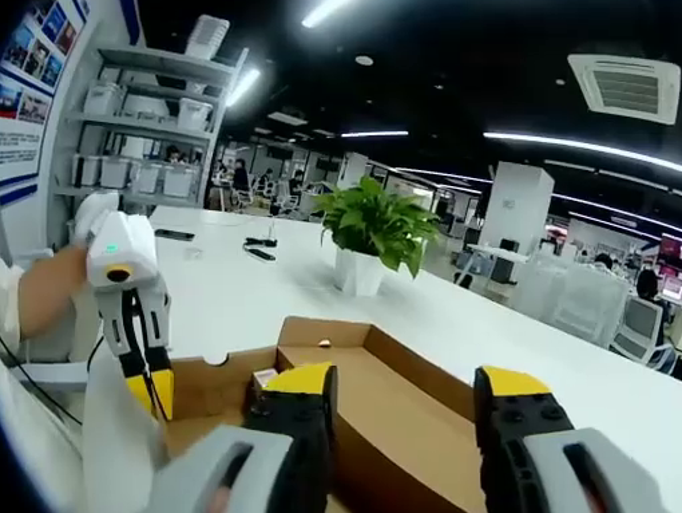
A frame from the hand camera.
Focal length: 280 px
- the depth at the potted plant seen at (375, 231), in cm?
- Somewhere near 70.8cm.
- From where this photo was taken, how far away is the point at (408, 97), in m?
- Somewhere near 3.442m.
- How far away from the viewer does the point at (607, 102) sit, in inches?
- Approximately 52.6in.
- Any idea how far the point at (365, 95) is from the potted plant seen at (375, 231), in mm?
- Around 3950mm, point to point.
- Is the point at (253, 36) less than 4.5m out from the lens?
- Yes
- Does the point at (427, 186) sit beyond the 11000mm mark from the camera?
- No
